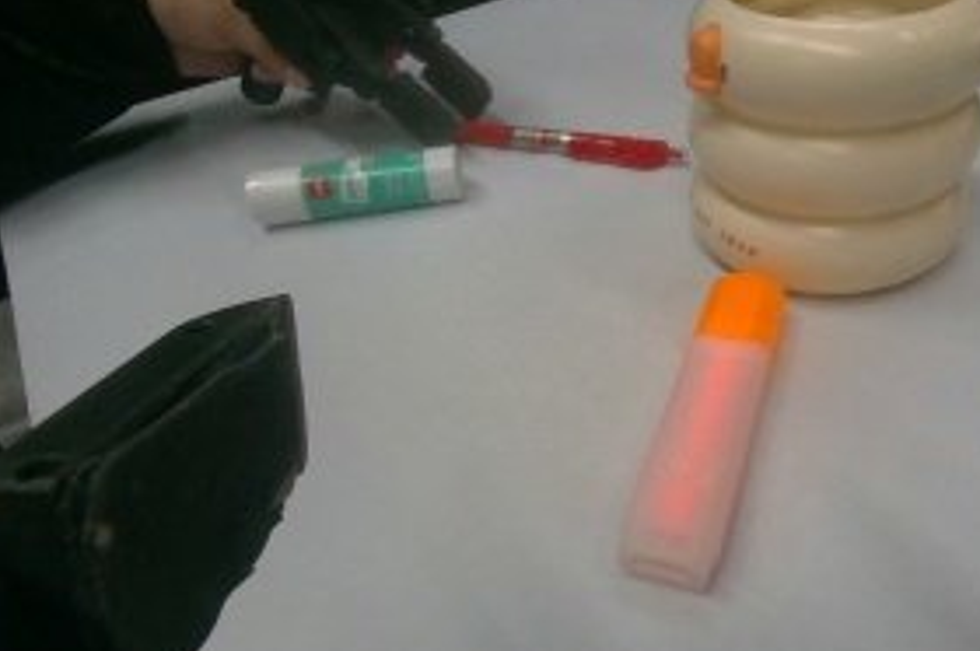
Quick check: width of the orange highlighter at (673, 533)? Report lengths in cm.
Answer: Roughly 2.4 centimetres.
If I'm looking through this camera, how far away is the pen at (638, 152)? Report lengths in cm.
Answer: Roughly 36.8 centimetres.
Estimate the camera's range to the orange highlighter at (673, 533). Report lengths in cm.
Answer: Roughly 18.6 centimetres.
